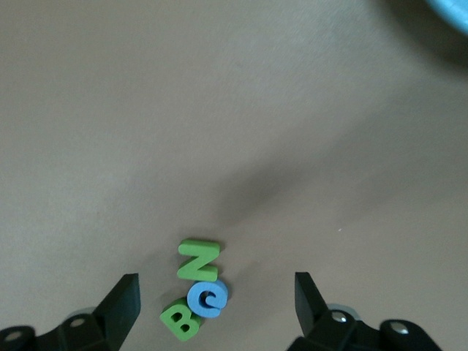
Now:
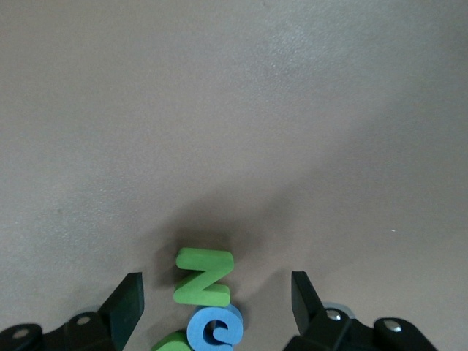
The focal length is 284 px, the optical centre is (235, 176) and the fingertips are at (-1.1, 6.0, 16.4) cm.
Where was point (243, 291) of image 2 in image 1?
[228, 270]
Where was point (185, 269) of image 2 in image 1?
[185, 255]
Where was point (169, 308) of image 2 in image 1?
[175, 282]
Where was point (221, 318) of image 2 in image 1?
[210, 289]
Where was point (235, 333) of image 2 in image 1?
[221, 300]
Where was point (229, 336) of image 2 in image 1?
[217, 302]
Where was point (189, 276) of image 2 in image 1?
[187, 259]
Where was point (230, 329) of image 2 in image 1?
[217, 297]
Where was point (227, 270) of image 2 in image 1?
[215, 255]
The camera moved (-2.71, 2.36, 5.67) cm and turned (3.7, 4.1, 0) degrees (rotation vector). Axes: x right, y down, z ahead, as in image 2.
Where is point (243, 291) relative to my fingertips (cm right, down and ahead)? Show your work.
Match in image 1: (228, 270)
Lens distortion: small
Without the rotation = (228, 270) rotated by (-3.7, -4.1, 0) degrees = (207, 291)
Parallax in x = 207 − 243 = -36 px
Pixels from centre = 207 − 235 = -28 px
Depth = (focal length × move right − pixels from centre × move ahead) / parallax = (284 × (-2.71) − (-28) × 5.67) / (-36) = (-769.64 − (-158.76)) / (-36) = -610.88 / (-36) = 17.0 cm
Right of the camera = (x − centre x) × depth / focal length = (243 − 235) × 17.0 / 284 = 0.5 cm
Down from the camera = (y − centre y) × depth / focal length = (291 − 176) × 17.0 / 284 = 6.9 cm
Offset = (right, down, depth) − fingertips = (0.5, 6.9, 17.0) − (-1.1, 6.0, 16.4) = (1.6, 0.9, 0.6) cm
Is that point where the fingertips would close? maybe
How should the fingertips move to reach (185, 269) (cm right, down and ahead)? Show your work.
Match in image 1: (185, 255)
Lens distortion: small
Without the rotation = (185, 255) rotated by (-3.7, -4.1, 0) degrees = (162, 277)
Parallax in x = 162 − 185 = -23 px
Pixels from centre = 162 − 235 = -73 px
Depth = (focal length × move right − pixels from centre × move ahead) / parallax = (284 × (-2.71) − (-73) × 5.67) / (-23) = (-769.64 − (-413.91)) / (-23) = -355.73 / (-23) = 15.5 cm
Right of the camera = (x − centre x) × depth / focal length = (185 − 235) × 15.5 / 284 = -2.7 cm
Down from the camera = (y − centre y) × depth / focal length = (269 − 176) × 15.5 / 284 = 5.1 cm
Offset = (right, down, depth) − fingertips = (-2.7, 5.1, 15.5) − (-1.1, 6.0, 16.4) = (-1.6, -0.9, -0.9) cm
Is that point where the fingertips would close? yes
